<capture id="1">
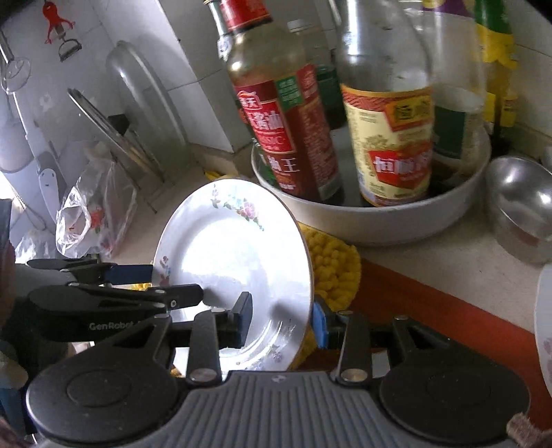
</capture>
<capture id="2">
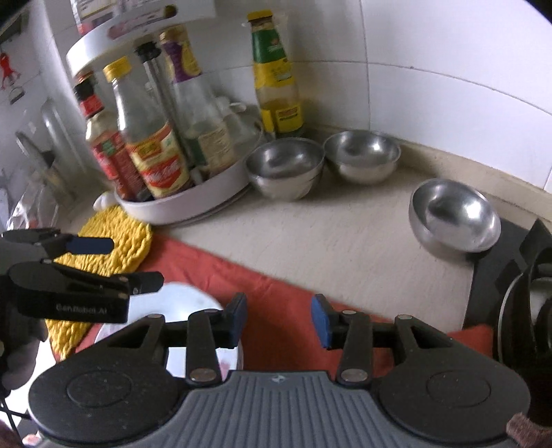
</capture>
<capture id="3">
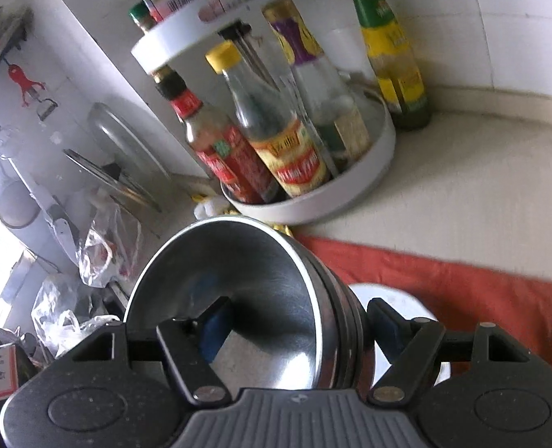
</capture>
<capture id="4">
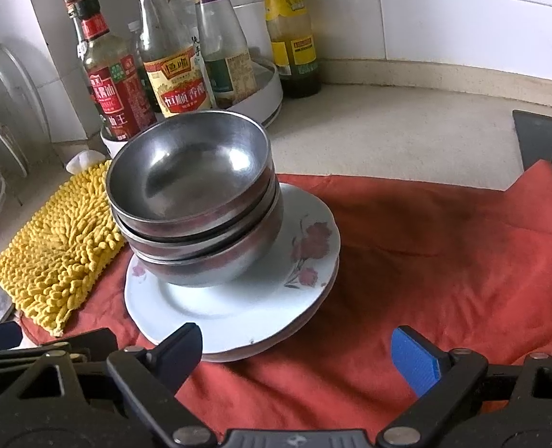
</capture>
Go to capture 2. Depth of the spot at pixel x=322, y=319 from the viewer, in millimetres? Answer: Somewhere near 102 millimeters.
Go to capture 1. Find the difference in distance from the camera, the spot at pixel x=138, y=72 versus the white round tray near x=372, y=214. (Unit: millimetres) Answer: That's about 71 millimeters.
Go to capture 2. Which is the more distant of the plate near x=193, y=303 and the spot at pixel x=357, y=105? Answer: The spot at pixel x=357, y=105 is the more distant one.
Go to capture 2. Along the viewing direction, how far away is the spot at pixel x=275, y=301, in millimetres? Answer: Looks like 260 millimeters.
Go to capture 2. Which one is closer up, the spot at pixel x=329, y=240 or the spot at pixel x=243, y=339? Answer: The spot at pixel x=243, y=339 is closest.
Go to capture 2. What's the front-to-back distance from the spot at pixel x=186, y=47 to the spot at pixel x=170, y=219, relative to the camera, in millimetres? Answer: The spot at pixel x=170, y=219 is farther by 127 millimeters.
